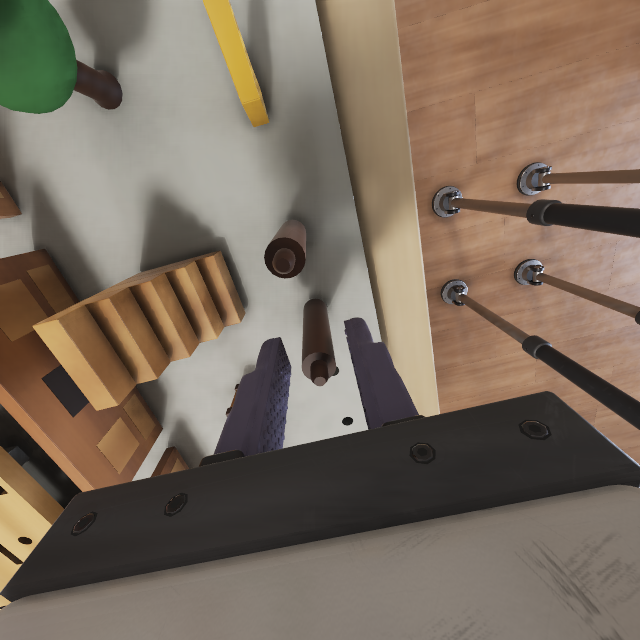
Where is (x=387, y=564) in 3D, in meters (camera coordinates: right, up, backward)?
(0.009, -0.034, -0.040)

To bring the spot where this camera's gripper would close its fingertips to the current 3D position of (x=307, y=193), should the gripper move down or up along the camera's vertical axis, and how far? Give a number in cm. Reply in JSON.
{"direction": "up", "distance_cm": 8.6}

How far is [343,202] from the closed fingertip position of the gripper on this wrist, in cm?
8.5

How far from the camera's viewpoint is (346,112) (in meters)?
0.17

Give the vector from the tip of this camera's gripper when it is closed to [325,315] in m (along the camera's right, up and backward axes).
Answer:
(0.005, 0.016, -0.021)

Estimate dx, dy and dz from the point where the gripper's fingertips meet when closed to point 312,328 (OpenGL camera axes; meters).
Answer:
(-0.002, 0.008, -0.001)

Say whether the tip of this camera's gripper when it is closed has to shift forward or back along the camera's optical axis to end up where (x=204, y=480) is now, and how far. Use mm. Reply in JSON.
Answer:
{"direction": "back", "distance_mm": 90}

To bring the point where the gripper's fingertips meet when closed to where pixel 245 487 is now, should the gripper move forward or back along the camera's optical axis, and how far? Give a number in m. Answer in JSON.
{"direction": "back", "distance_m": 0.094}

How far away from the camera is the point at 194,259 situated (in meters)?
0.17

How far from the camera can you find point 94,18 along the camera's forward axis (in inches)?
5.22

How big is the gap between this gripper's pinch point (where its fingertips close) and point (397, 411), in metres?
0.07

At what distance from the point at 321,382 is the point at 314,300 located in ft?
0.26

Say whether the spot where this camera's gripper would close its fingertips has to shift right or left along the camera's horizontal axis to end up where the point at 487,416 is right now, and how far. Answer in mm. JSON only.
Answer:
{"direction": "right", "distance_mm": 36}

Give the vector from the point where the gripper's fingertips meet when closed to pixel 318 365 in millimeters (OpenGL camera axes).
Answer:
(1, -7, 25)

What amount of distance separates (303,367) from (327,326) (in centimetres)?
3.5

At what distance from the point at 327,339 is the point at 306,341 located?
0.035ft

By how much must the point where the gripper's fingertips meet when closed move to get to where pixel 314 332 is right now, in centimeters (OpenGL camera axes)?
(-0.1, 0.7, 0.4)

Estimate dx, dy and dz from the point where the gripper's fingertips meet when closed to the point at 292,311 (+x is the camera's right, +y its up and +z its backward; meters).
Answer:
(-0.017, 0.019, -0.044)

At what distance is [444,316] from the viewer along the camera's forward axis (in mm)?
1150

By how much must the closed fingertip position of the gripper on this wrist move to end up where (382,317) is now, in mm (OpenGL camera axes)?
(50, 15, -71)
